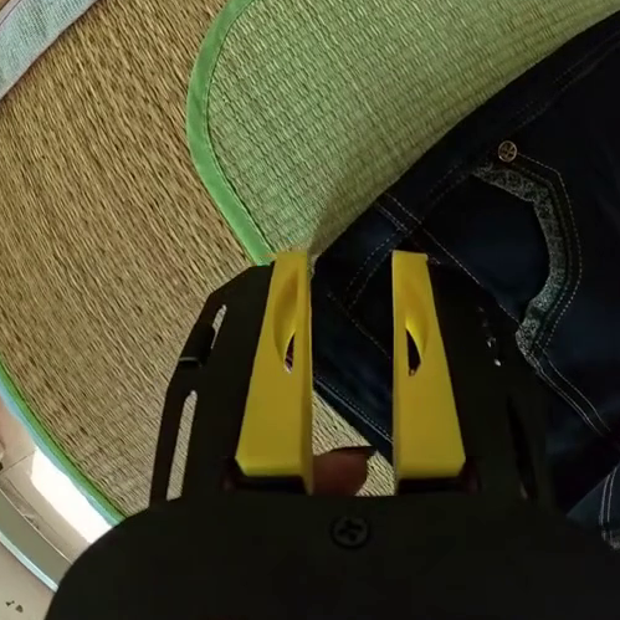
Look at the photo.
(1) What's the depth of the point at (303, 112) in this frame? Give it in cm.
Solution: 18.0 centimeters
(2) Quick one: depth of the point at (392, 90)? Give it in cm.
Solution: 17.0 centimeters
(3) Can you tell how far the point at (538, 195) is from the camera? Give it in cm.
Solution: 17.5 centimeters
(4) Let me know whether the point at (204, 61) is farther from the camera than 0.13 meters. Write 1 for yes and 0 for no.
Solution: 1
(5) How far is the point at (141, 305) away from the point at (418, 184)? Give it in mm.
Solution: 196 millimeters
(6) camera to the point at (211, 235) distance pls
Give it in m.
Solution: 0.208 meters
